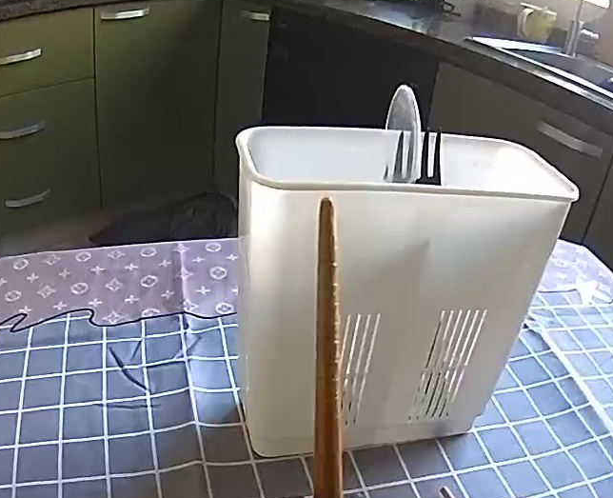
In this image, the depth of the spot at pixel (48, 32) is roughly 143 centimeters.
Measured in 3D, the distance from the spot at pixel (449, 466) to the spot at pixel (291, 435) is 9 centimeters.
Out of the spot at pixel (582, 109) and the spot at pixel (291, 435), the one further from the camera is the spot at pixel (582, 109).
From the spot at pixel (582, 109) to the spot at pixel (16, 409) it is 88 centimeters.
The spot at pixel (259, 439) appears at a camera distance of 28 centimeters.
